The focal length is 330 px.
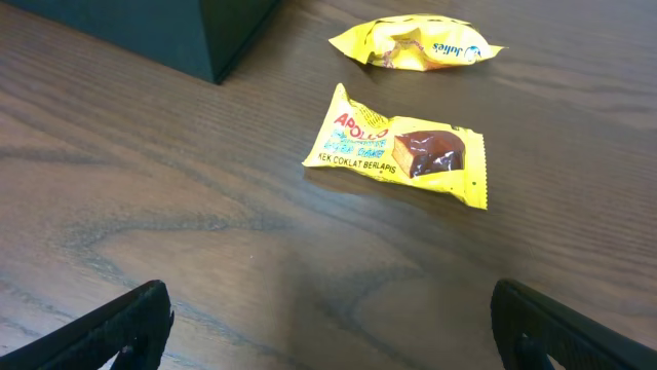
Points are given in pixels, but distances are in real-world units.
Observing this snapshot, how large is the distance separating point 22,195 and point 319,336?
174mm

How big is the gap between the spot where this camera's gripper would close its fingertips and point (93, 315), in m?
0.056

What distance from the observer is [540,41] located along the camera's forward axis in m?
0.305

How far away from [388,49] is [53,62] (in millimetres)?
225

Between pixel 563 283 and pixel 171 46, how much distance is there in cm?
27.9

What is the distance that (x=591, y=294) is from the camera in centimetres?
19.5

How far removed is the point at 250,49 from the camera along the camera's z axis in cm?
24.9

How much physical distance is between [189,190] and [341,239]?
0.091m

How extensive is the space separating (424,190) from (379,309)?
0.264ft

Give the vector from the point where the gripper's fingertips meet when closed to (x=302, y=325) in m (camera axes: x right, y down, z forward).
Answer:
(-0.011, 0.036, 0.071)

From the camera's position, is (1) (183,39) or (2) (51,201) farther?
(1) (183,39)

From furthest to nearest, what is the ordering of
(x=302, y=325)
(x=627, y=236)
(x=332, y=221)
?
(x=627, y=236) → (x=332, y=221) → (x=302, y=325)

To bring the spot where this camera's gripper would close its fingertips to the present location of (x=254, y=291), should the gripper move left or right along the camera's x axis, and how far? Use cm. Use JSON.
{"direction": "left", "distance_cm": 3.6}

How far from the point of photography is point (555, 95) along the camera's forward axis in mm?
273

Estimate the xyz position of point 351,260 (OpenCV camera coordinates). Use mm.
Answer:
(14, 43, 185)

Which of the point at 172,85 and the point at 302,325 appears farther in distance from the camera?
the point at 172,85

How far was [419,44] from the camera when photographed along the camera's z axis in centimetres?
23.9

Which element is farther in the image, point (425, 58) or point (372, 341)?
point (425, 58)

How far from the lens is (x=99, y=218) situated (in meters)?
0.176

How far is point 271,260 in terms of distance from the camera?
17.9 centimetres

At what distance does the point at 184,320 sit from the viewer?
16.0 centimetres

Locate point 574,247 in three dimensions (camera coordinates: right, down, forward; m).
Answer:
(0.158, 0.040, 0.209)

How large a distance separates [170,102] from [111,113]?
36 mm

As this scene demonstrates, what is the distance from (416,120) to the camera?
0.668ft

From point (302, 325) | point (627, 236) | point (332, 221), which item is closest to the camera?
point (302, 325)

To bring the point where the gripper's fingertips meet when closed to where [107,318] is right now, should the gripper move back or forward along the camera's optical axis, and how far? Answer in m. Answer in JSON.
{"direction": "back", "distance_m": 0.021}

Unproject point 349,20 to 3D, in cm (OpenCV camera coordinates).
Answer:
(2.0, -13.9, 28.1)
